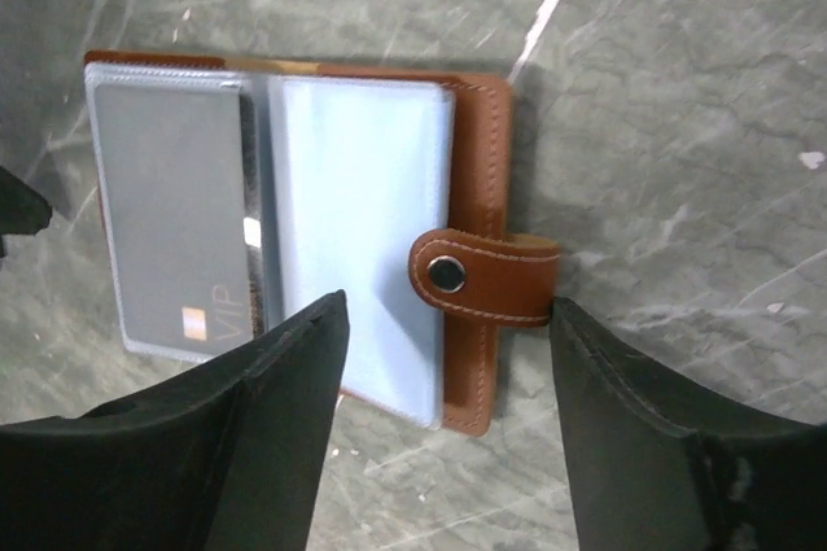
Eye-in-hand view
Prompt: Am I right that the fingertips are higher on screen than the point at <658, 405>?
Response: Yep

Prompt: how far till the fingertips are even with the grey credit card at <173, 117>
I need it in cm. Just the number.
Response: 5.1

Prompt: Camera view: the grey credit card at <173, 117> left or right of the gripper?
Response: left

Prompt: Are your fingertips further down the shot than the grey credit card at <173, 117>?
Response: Yep

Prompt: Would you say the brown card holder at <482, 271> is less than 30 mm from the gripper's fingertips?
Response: Yep

